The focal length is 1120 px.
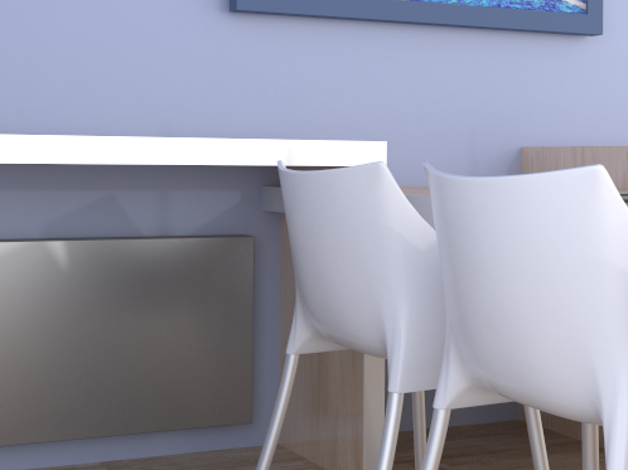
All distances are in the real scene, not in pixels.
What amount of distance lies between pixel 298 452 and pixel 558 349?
4.94ft

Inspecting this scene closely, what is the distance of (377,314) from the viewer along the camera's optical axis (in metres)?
2.16

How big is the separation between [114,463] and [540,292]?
5.24ft

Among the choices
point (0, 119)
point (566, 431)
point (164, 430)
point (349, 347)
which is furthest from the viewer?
point (566, 431)

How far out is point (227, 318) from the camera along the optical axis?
9.81ft

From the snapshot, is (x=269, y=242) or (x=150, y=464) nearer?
(x=150, y=464)

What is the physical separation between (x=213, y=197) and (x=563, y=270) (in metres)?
1.54

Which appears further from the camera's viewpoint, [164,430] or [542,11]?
[542,11]

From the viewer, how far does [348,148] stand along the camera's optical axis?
2692mm

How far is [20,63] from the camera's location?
2761mm

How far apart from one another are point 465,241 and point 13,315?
1364mm

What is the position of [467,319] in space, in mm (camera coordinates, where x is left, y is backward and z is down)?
(-245, -1847, 134)

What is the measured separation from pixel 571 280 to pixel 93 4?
166 centimetres

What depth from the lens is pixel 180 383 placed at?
2.94 meters

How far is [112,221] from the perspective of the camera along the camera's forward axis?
290 centimetres

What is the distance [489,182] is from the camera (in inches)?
66.9

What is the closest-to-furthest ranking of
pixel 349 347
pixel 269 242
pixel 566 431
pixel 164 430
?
pixel 349 347
pixel 164 430
pixel 269 242
pixel 566 431

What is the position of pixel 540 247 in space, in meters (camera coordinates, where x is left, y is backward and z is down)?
(-0.33, -1.66, 0.02)

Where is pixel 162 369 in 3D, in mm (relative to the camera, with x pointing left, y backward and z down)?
(394, -2912, 348)

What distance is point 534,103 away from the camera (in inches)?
139

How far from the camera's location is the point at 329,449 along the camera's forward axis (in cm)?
291

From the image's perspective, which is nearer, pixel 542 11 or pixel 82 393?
pixel 82 393

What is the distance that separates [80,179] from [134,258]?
0.25 m
